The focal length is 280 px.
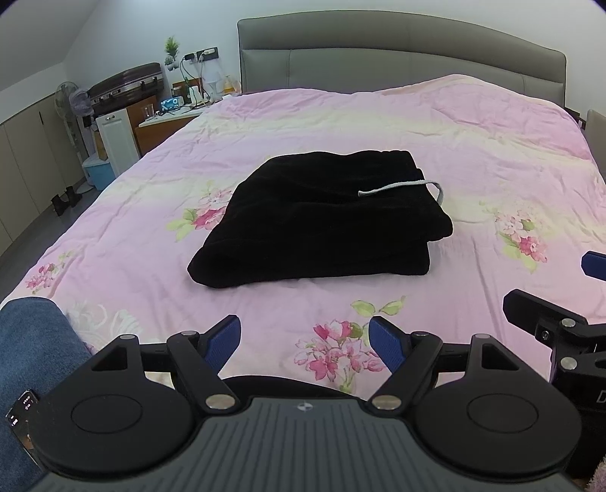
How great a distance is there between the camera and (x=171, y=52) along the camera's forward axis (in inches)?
57.46

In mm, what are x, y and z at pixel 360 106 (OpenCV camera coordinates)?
(208, -545, 925)

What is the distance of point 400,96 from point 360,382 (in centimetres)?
115.0

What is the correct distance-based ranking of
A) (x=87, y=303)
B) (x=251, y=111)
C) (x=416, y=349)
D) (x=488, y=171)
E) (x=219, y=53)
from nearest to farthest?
(x=416, y=349) → (x=87, y=303) → (x=488, y=171) → (x=251, y=111) → (x=219, y=53)

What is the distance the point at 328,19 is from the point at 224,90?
814mm

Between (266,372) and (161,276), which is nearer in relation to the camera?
(266,372)

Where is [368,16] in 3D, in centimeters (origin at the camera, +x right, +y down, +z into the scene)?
(32.9, -122.7, 103.7)

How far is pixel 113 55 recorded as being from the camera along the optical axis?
148.6cm

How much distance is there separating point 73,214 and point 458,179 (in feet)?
9.170

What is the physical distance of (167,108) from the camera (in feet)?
5.126

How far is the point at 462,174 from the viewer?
556 mm

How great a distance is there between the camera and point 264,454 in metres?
0.044

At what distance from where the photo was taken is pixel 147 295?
0.342m

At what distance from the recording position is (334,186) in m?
0.419

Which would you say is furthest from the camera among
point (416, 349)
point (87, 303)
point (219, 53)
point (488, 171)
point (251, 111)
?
point (219, 53)

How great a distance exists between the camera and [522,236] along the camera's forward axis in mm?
396

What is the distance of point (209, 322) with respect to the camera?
0.312 metres

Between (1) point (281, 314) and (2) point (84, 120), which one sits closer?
(1) point (281, 314)

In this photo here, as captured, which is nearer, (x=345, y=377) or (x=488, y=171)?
(x=345, y=377)

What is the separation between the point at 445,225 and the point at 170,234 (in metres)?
0.430

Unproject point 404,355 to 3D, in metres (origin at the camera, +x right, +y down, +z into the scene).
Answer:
(0.036, 0.037, 0.092)

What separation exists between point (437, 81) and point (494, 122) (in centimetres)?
38.2

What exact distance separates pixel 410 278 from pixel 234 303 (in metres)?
0.227
